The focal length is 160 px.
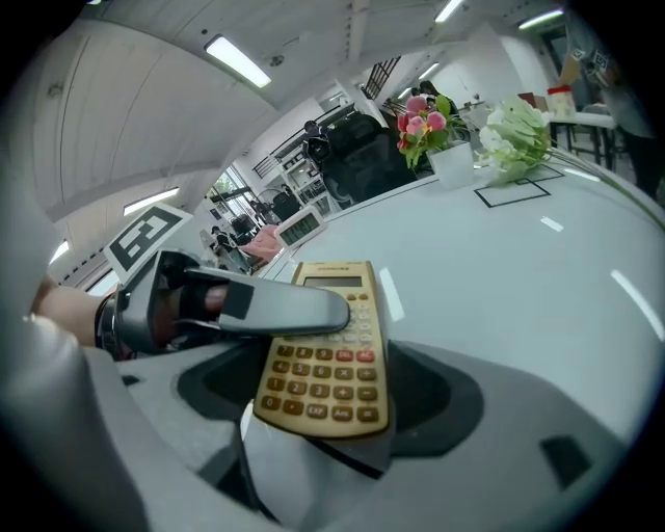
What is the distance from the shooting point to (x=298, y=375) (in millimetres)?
75

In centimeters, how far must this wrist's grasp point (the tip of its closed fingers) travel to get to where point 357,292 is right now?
4.7

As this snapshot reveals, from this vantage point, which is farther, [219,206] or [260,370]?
[219,206]

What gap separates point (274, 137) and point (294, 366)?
4.834 m

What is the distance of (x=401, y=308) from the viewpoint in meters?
0.124

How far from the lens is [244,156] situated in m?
3.594

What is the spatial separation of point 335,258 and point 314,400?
0.218 metres

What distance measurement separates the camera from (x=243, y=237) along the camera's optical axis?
160.81 inches

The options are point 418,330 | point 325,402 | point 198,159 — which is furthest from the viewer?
point 198,159

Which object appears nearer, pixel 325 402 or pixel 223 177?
pixel 325 402

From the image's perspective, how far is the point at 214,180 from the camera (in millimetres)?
3262

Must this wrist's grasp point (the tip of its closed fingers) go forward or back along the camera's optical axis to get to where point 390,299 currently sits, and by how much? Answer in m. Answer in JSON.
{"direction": "forward", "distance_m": 0.030}

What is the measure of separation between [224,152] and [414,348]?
14.387 feet

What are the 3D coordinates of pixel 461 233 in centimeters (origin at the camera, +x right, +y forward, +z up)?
(15.0, 13.6, 3.7)

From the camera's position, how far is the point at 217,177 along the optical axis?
324.7 centimetres

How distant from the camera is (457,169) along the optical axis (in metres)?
0.175

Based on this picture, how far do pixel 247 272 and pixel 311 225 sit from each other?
4.219 meters

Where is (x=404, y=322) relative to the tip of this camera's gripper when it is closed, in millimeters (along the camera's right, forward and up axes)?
(71, 5, 9)

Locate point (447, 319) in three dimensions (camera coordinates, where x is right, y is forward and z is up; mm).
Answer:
(88, 92, -38)

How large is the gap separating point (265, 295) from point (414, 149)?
281 mm

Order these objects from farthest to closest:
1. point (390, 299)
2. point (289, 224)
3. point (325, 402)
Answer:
point (289, 224) → point (390, 299) → point (325, 402)

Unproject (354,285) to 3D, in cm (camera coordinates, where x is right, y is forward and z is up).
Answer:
(2.3, 11.8, -1.4)

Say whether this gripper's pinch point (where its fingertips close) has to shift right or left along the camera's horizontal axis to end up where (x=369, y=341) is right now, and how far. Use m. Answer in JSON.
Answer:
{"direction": "right", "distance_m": 0.034}

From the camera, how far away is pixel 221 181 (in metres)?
3.884

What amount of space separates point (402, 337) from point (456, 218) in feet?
0.535

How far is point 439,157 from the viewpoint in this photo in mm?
179
